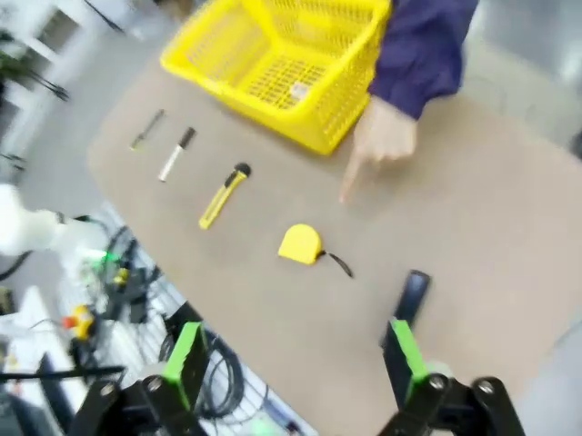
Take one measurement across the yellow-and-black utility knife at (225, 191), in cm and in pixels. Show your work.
Actual size ≈ 14.5 cm
Edges: (199, 225), (247, 165)
Size in pixels = sqrt((247 - 199)^2 + (225 - 165)^2) = 77 px
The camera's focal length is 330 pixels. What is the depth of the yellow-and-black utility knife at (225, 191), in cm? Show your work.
Distance = focal length * actual size / size in pixels = 330 * 14.5 / 77 = 62.1 cm
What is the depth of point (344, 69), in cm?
37.3
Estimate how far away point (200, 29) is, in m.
0.53
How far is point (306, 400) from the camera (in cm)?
45.9
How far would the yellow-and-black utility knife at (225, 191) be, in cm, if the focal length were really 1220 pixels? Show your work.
Distance = focal length * actual size / size in pixels = 1220 * 14.5 / 77 = 229.7 cm
